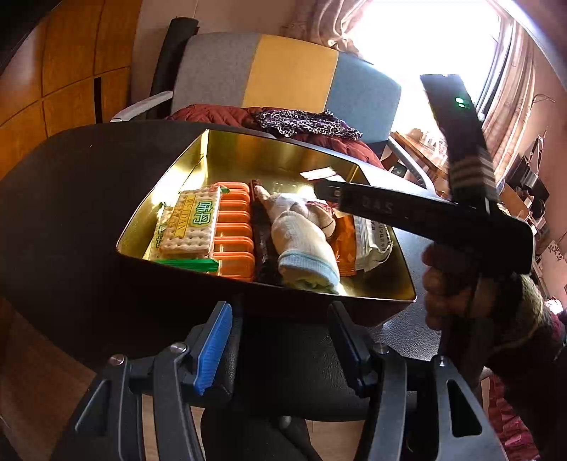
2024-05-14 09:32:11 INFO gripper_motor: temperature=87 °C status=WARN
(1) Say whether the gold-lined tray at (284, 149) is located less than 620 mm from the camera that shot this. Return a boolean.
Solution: True
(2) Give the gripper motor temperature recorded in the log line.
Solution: 87 °C
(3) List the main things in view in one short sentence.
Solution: A black table holds a tray of packets, an orange plastic item and a bundled pale cloth item, with a chair behind it, a hand holding a black device, and gripper fingers in front.
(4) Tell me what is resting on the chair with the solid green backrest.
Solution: The backrest isn't green; it's grey, yellow and blue, with red and black-and-white fabric in front of it.
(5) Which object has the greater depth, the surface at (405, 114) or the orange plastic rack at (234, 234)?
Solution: The surface at (405, 114).
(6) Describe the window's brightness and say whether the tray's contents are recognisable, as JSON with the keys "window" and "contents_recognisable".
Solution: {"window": "overexposed", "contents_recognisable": true}
